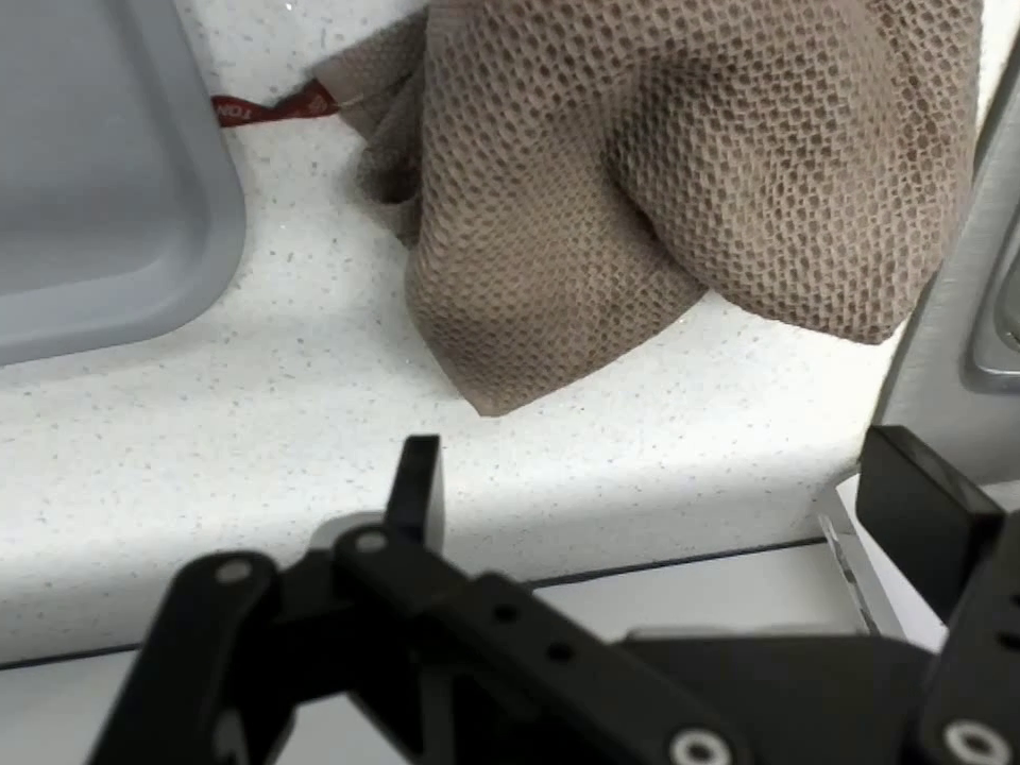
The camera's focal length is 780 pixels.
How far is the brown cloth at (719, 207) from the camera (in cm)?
26.4
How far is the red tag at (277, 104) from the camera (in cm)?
25.1
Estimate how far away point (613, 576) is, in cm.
46.6
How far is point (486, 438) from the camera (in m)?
0.38
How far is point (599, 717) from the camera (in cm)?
7.2
